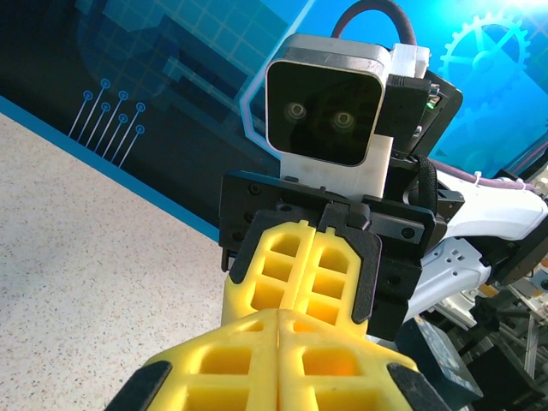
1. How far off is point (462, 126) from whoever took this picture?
It's 64.0 centimetres away.
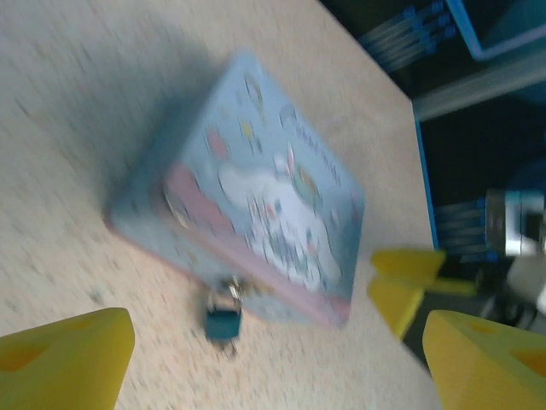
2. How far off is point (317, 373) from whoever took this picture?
It's 32.5 centimetres away.
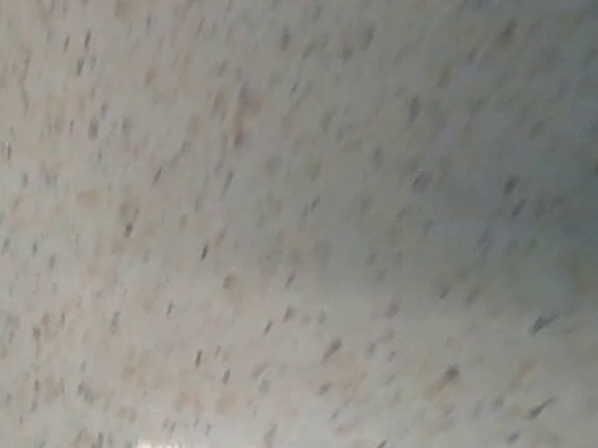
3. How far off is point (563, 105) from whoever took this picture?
It's 15.0 centimetres away.
